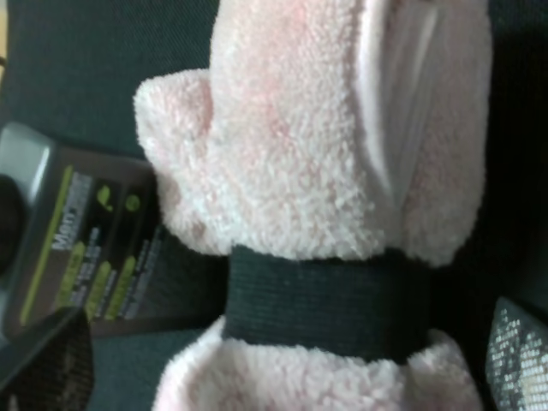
Measured from the camera, the closer of the point at (396,248) and the point at (70,92) is the point at (396,248).
In the comparison between the point at (146,386) and the point at (354,148), the closer to the camera is the point at (354,148).
The point at (402,15) has a depth from the camera of 10.8 cm.
Straight-line distance, the point at (354,148) to the point at (146,386): 18.3 cm.
In camera coordinates, the point at (349,113) has a depth of 10.7 cm.
